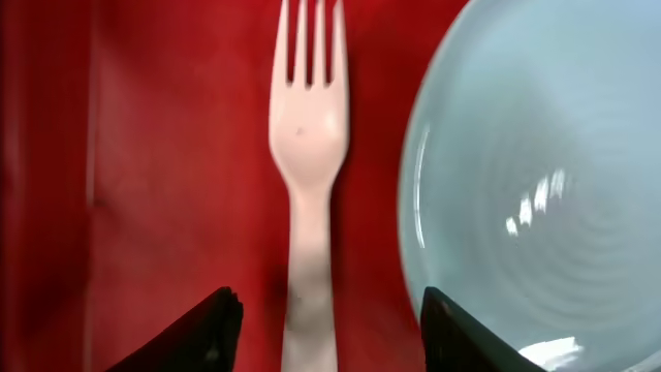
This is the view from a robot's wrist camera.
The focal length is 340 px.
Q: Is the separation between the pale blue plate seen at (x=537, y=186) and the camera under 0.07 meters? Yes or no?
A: No
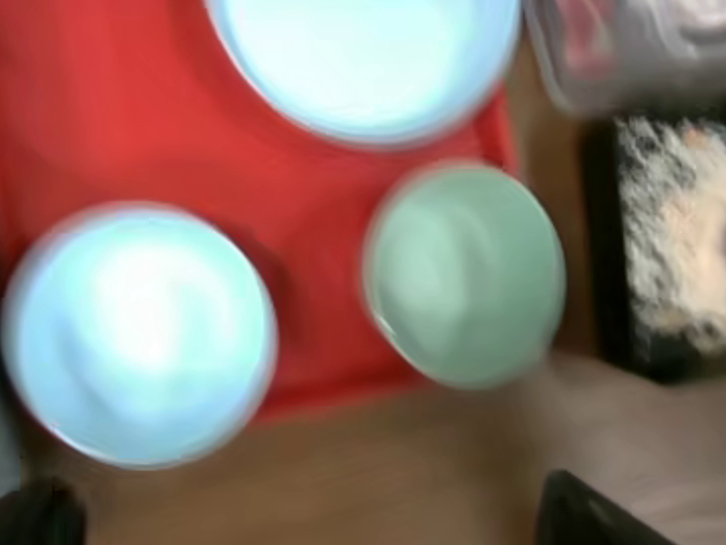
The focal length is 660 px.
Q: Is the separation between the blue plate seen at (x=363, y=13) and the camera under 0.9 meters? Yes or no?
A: Yes
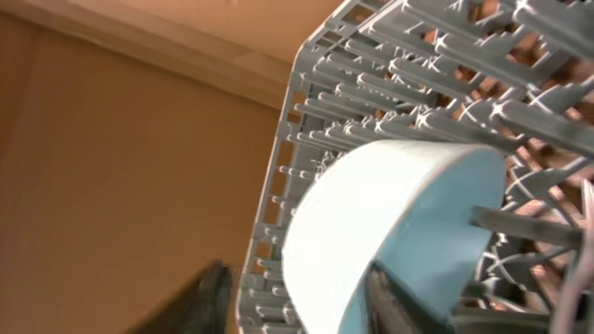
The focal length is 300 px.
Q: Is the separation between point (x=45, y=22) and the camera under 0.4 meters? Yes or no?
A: No
